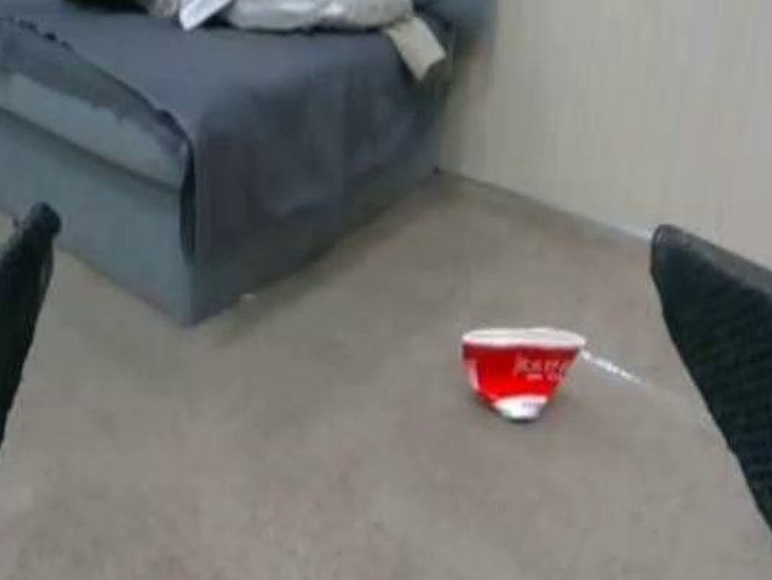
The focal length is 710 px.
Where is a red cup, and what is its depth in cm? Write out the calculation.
Pixel: (519, 369)
Endpoints: (466, 374), (567, 374)
Size in pixels = 567 − 466 = 101 px
Actual size ≈ 12.9 cm
Depth = focal length × actual size ÷ size in pixels = 710 × 12.9 ÷ 101 = 90.7 cm
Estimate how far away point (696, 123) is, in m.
1.255
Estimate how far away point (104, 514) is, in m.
0.773
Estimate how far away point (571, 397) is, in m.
0.958
